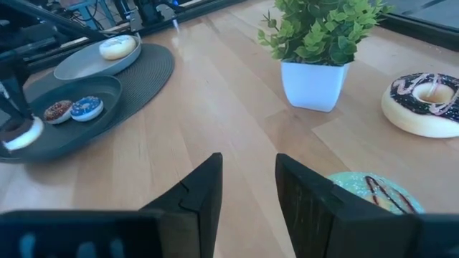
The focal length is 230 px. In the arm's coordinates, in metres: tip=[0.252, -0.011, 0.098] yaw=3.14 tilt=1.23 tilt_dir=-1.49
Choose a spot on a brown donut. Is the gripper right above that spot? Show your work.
Brown donut: pixel (58, 111)
Spot straight below the gripper: (275, 257)
Gap right in the image ≈ -0.298 m
Gap up in the image ≈ 0.220 m
Image right, in the arm's axes = (cos(yaw), sin(yaw)) = (cos(3.14), sin(3.14)) = (-1.000, 0.002)
Image up, in the arm's axes = (-sin(yaw), cos(yaw)) = (-0.002, -1.000)
Move = gap right · image right + gap up · image up = -0.298 · (-1.000, 0.002) + 0.220 · (-0.002, -1.000) = (0.298, -0.221) m
New position = tip + move = (0.252, -0.011) + (0.298, -0.221) = (0.550, -0.232) m
Distance to move = √(0.298² + (-0.221)²) = 0.371 m
Lined up (within 0.02 m)? 0.371 ≥ 0.02, so no
